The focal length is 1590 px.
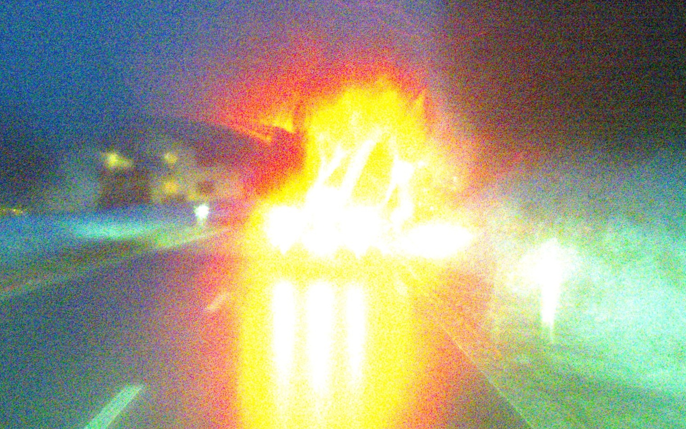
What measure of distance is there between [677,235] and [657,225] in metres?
1.43

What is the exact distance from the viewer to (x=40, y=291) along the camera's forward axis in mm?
23294

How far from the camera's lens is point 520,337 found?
52.5 feet

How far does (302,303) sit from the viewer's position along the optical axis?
29495 mm

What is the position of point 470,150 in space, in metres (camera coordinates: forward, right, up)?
(64.89, 5.22, 2.61)

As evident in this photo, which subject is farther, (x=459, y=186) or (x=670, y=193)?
(x=459, y=186)

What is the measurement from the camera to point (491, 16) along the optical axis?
51.6 m

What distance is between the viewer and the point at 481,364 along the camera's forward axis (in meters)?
14.6

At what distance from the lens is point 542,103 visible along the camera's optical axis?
53.2m

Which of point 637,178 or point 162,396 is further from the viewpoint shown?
point 637,178

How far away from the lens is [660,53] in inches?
1084

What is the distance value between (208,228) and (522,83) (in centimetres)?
1597

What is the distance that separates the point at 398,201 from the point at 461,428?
54.3 m

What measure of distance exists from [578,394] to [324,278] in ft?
55.8

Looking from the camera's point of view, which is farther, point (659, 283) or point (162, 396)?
point (659, 283)

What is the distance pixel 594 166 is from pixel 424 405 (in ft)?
71.3

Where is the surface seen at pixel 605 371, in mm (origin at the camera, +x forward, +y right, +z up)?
(14186, 2339, -1392)

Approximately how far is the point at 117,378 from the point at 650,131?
14.9 metres

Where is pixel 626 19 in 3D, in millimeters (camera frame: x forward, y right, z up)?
(32644, 5817, 3974)

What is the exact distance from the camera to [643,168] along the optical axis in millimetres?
25439

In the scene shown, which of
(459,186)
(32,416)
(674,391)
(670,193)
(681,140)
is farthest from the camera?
(459,186)

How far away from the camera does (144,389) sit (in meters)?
11.8

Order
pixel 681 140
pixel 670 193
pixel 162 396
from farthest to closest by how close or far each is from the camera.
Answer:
pixel 681 140 → pixel 670 193 → pixel 162 396
